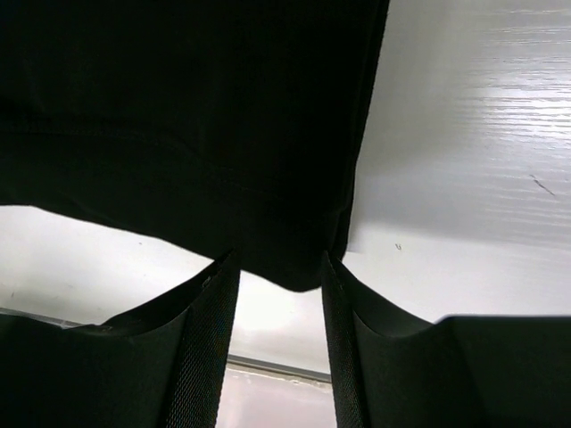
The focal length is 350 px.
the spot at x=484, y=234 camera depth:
17 centimetres
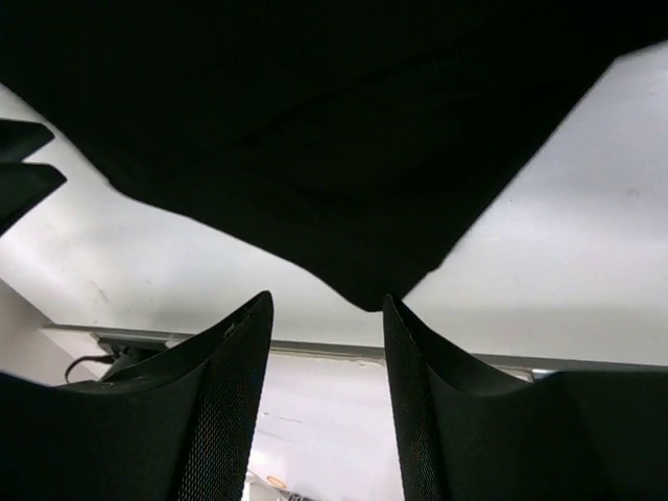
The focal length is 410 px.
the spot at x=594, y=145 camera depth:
16 centimetres
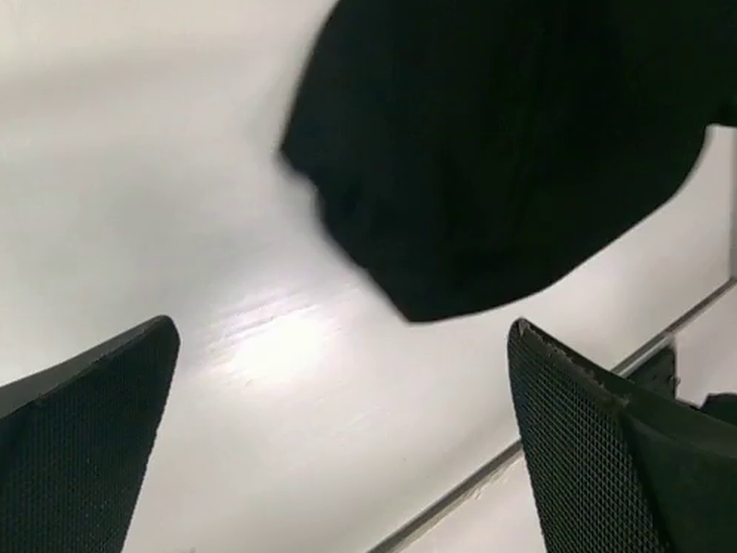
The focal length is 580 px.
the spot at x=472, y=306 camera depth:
43 centimetres
